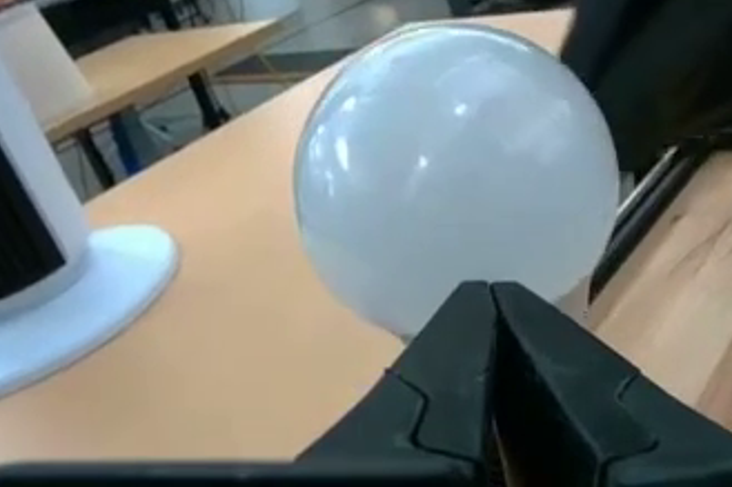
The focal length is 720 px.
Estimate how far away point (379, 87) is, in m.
0.12
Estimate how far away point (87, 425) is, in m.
0.56
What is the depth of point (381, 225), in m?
0.12
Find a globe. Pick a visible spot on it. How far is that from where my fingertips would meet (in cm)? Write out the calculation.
Where the fingertips would meet: at (491, 312), depth: about 11.0 cm
Globe: at (452, 170), depth: about 11.8 cm
Forward = object depth - fingertip depth = 11.8 - 11.0 = 0.8 cm
Right of the fingertips: about -0.5 cm
Down from the fingertips: about -2.2 cm
Straight-line distance = sqrt(forward^2 + right^2 + down^2) = sqrt(0.8^2 + (-0.5)^2 + (-2.2)^2) = 2.4 cm
